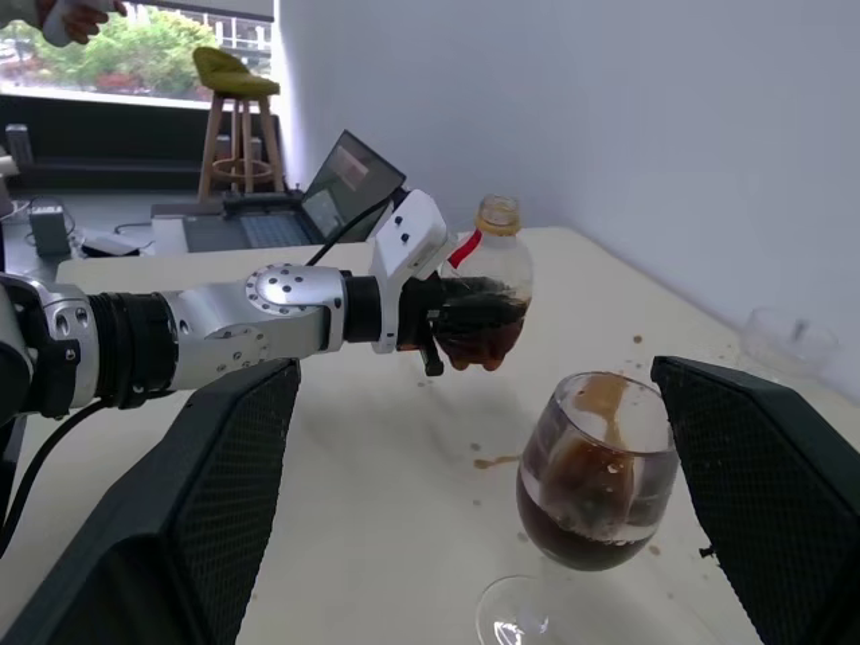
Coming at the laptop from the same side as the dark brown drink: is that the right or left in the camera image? right
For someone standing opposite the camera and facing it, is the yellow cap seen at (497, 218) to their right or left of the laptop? left
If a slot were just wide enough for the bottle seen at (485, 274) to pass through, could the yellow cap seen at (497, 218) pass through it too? yes
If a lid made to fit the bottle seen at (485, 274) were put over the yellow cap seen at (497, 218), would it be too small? no
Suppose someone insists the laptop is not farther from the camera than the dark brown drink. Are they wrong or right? wrong
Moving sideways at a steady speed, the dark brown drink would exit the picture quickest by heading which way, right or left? right
